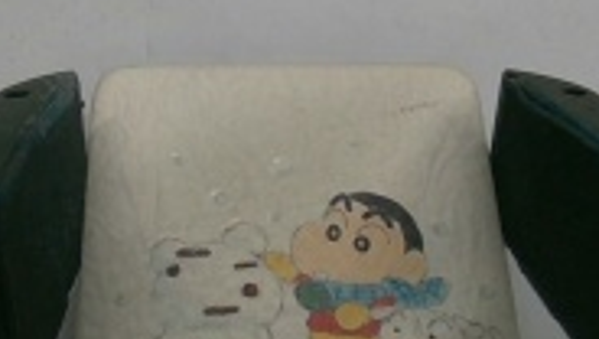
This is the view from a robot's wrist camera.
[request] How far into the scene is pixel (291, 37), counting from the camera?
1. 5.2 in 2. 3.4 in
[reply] 1
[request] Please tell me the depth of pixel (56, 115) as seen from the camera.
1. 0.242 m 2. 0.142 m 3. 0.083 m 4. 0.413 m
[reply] 3
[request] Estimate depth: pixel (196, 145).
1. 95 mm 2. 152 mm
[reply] 1
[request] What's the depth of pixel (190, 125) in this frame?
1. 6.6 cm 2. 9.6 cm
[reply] 2
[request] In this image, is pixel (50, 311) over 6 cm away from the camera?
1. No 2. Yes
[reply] 2
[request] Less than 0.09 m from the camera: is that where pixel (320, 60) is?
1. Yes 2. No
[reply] 2
